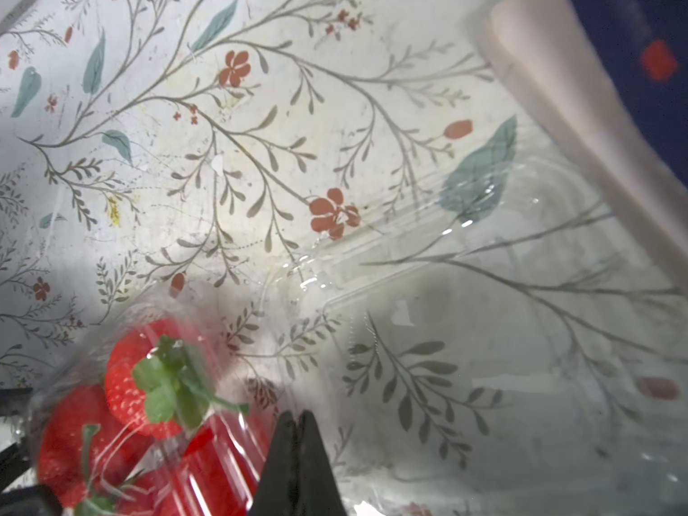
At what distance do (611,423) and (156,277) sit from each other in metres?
0.17

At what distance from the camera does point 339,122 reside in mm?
117

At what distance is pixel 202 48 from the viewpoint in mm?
131

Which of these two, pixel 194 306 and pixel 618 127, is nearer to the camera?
pixel 618 127

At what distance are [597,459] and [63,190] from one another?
254 millimetres

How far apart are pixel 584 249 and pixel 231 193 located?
0.409 feet

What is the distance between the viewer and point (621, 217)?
3.90 inches

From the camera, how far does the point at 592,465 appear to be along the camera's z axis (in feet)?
0.33

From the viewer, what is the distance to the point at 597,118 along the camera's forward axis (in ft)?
0.32

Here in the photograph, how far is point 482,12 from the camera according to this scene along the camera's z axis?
4.21 inches

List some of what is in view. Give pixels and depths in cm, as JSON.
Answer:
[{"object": "empty container", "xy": [513, 280], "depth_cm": 10.5}]

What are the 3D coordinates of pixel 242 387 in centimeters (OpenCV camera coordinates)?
(-4.4, 5.1, 12.4)

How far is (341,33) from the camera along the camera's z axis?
117 millimetres

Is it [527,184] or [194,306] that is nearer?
[527,184]

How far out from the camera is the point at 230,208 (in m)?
0.13

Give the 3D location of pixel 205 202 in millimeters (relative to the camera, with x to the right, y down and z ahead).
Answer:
(-64, -24, 130)

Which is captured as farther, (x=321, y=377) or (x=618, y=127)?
(x=321, y=377)

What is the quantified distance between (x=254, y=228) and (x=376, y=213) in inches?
2.01
